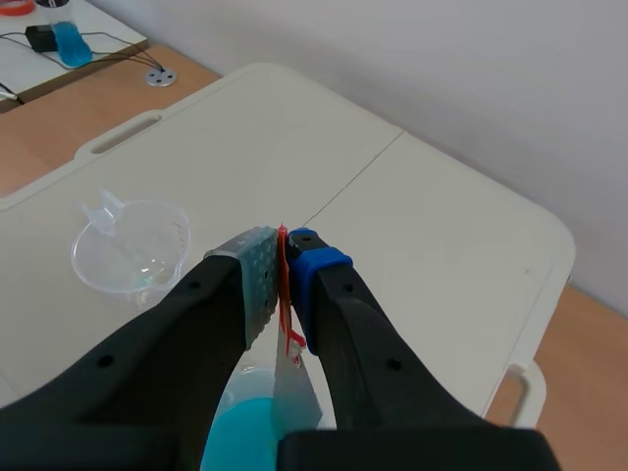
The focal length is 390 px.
Of the spot at pixel 402,266 and the spot at pixel 504,19, the lower depth value goes to the spot at pixel 402,266.
Of the spot at pixel 177,34 and the spot at pixel 475,272, the more remote from the camera is the spot at pixel 177,34.
Checking the spot at pixel 490,94 against the spot at pixel 145,379, the farther from the camera turns out to be the spot at pixel 490,94.
Measured point to point, the spot at pixel 504,19 and the spot at pixel 475,272 are 0.347 meters apart.
In camera coordinates, the spot at pixel 367,271 has a depth of 0.420 meters.
